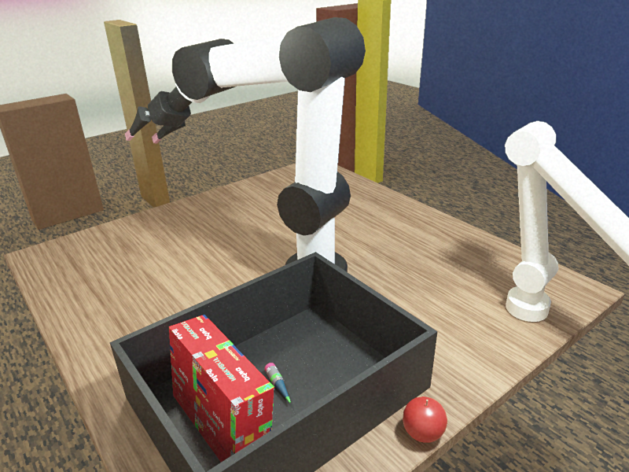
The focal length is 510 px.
Measure the straight-line distance from the marker located at [277, 379] to the box located at [218, 387]. Report lengths in centimetres. Format: JSON
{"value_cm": 18.8}
Range to the marker located at [277, 379] (centimetres)? Format: JSON
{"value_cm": 83.3}
What distance separates the box located at [218, 387] from the camera (centimetres)? Format: JSON
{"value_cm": 66.0}
I'm trying to figure out if the surface at [622, 370] or the surface at [534, 252] is closer to the camera. Which? Format: JSON
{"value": "surface at [534, 252]"}
i need the depth for the surface at [86, 439]
Report lengths in centimetres. Format: JSON
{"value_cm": 187.7}
Depth to the surface at [393, 315], please. Report lengths in centimetres. Format: JSON
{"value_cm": 83.7}
